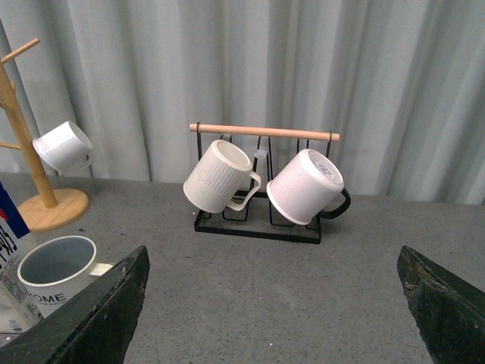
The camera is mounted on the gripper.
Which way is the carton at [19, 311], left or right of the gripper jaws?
left
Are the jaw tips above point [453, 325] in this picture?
yes
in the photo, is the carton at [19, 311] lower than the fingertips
yes
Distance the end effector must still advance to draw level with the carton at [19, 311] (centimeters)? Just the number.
15
